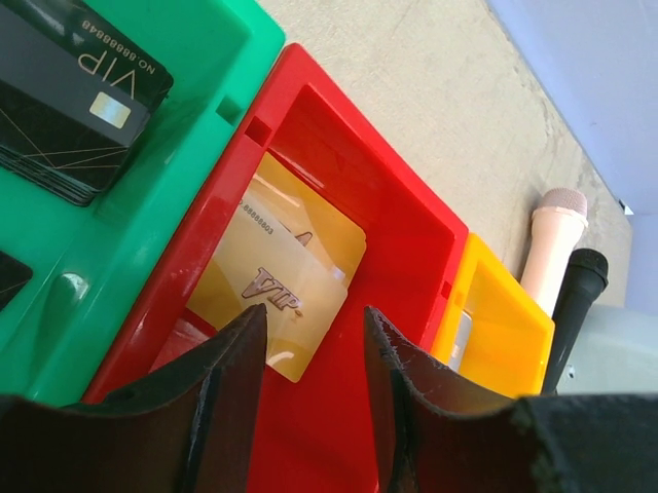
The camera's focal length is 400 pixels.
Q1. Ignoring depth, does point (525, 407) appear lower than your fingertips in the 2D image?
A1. yes

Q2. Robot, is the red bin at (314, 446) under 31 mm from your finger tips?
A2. no

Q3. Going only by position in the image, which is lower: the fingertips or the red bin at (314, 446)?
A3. the red bin at (314, 446)

